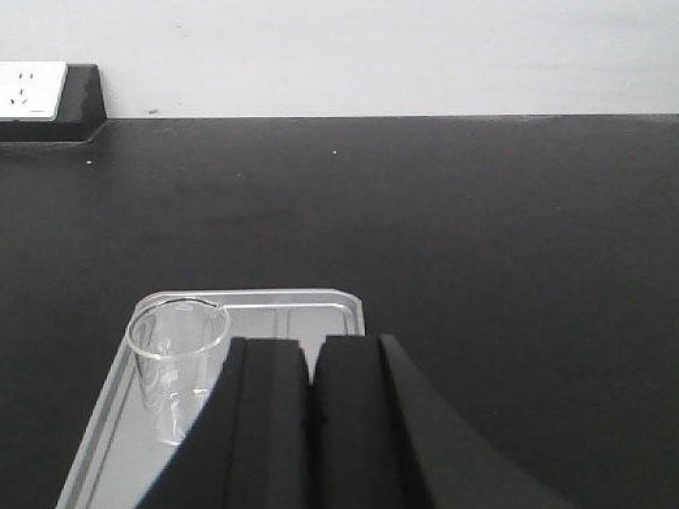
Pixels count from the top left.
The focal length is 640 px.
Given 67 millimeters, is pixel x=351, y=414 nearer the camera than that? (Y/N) N
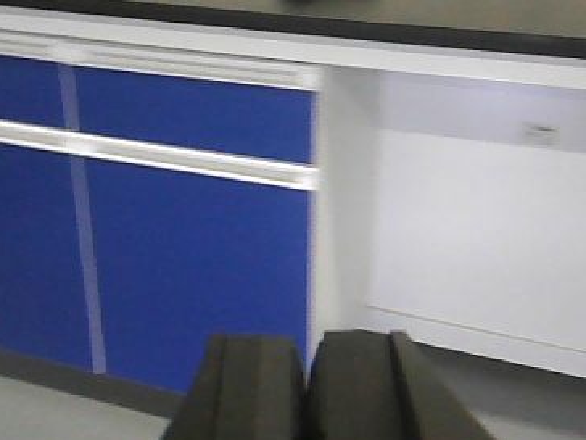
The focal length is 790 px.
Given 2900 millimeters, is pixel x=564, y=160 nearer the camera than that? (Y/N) Y
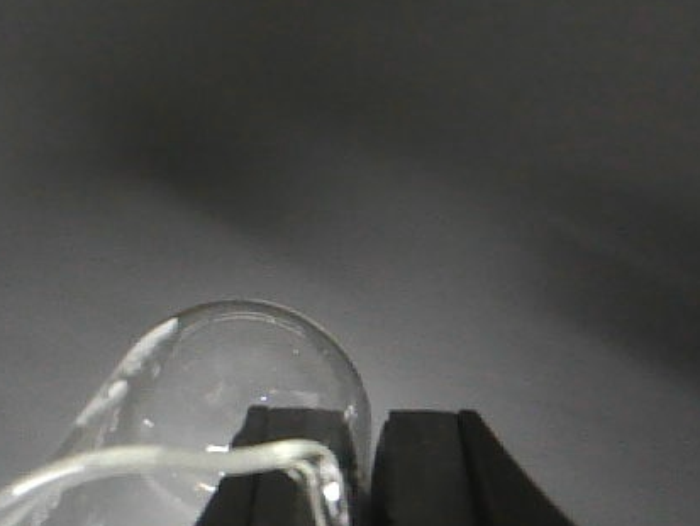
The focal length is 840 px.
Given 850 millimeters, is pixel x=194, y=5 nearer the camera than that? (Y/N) Y
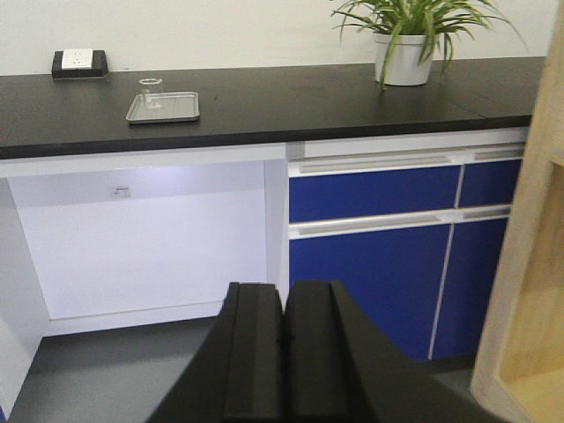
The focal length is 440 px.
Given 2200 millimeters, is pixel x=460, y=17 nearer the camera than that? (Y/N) Y
